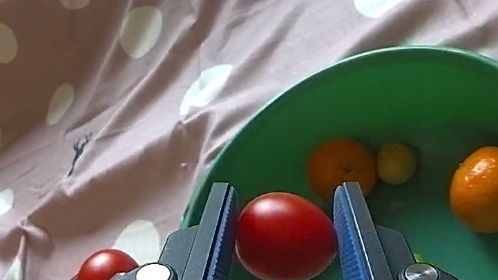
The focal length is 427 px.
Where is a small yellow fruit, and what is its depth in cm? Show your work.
Position in the image: (397, 163)
Endpoints: (397, 142), (397, 184)
Size in the image = 184 − 142 = 42 px
Actual size ≈ 2.6 cm
Depth = focal length × actual size / size in the image = 427 × 2.6 / 42 = 26.4 cm
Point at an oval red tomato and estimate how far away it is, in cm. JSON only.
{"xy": [285, 237], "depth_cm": 11.4}
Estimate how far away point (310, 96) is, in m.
0.252
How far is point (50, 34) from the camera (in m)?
0.599
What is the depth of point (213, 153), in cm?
31.6
